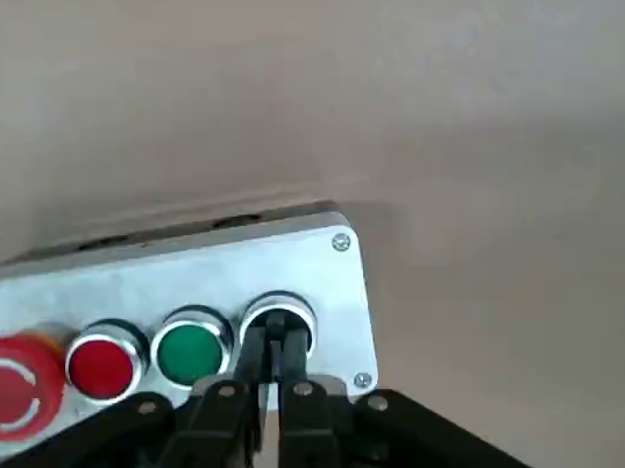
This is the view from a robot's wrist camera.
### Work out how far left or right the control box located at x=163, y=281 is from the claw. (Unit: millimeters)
44 mm left.

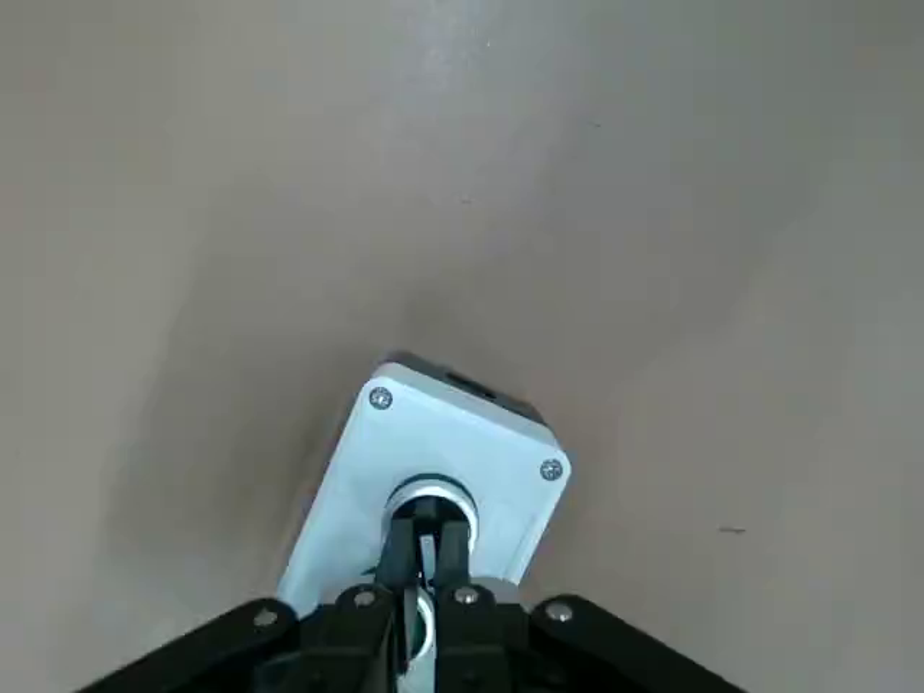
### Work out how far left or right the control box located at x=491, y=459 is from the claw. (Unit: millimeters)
17 mm right.

